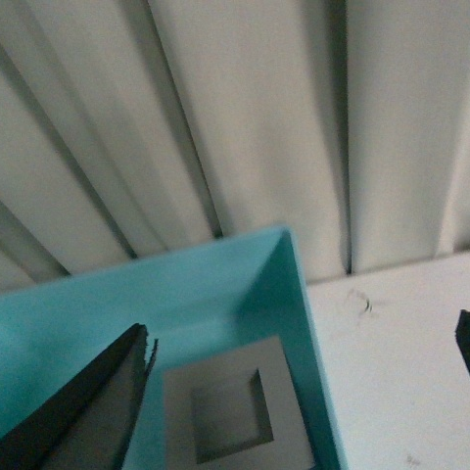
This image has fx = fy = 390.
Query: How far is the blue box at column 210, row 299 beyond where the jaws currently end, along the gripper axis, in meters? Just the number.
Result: 0.233
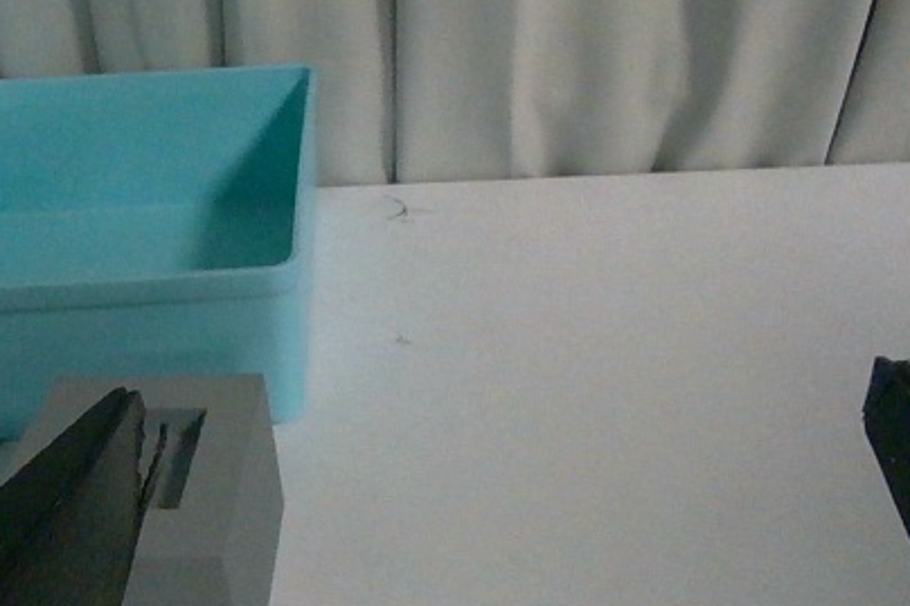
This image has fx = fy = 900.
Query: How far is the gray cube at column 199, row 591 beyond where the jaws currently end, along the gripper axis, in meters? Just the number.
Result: 0.120
